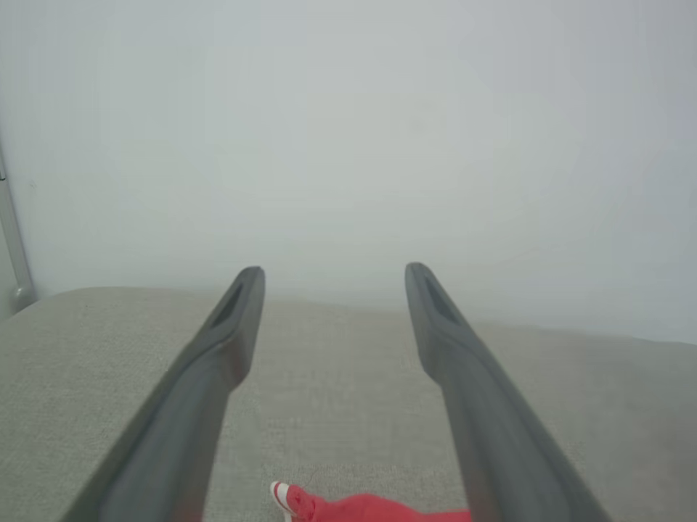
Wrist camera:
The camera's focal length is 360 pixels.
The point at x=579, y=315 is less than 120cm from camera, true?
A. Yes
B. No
A. Yes
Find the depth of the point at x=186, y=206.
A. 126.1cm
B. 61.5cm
B. 61.5cm
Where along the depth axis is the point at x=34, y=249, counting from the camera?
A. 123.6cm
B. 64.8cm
B. 64.8cm
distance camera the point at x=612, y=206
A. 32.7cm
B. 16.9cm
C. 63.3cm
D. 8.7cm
C. 63.3cm
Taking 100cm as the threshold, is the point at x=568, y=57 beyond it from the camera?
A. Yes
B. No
B. No
